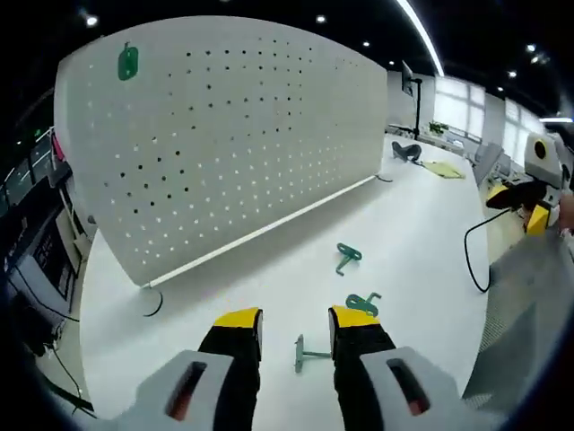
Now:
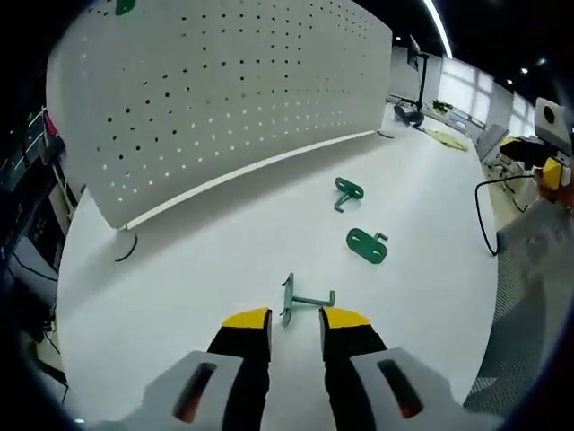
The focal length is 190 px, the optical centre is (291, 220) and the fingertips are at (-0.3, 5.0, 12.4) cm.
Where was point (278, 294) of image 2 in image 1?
[292, 350]
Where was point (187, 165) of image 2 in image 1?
[202, 223]
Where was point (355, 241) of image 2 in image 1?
[353, 304]
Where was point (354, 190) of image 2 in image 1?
[354, 254]
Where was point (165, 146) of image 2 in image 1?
[178, 203]
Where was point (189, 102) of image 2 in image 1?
[199, 161]
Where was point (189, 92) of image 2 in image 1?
[198, 152]
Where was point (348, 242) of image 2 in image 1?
[347, 305]
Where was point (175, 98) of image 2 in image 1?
[185, 157]
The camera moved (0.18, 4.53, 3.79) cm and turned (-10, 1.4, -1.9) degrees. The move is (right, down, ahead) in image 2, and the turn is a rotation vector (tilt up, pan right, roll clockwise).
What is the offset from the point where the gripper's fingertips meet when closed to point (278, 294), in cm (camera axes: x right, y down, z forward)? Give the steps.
Match in image 1: (292, 350)
Lens distortion: too large to triangulate
Depth ≈ 15.3 cm
Right of the camera ≈ -1.1 cm
Down from the camera ≈ 6.4 cm
From the fingertips = (right, down, depth) − fingertips = (-1.1, 6.4, 15.3) − (-0.3, 5.0, 12.4) = (-0.8, 1.4, 2.9) cm
Is that point where the fingertips would close? no
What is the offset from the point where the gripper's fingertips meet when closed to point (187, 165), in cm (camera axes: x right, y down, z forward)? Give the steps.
Match in image 1: (202, 223)
Lens distortion: too large to triangulate
Depth ≈ 22.4 cm
Right of the camera ≈ -14.2 cm
Down from the camera ≈ -7.4 cm
From the fingertips = (right, down, depth) − fingertips = (-14.2, -7.4, 22.4) − (-0.3, 5.0, 12.4) = (-13.9, -12.4, 10.0) cm
Is that point where the fingertips would close? no
